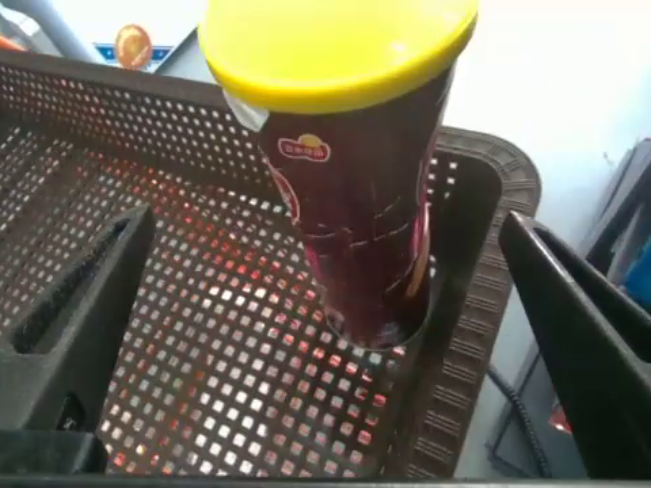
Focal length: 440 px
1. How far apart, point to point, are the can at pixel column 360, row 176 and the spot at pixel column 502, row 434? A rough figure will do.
93cm
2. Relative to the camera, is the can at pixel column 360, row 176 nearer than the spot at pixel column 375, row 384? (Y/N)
Y
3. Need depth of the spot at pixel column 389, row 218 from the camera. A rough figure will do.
15cm
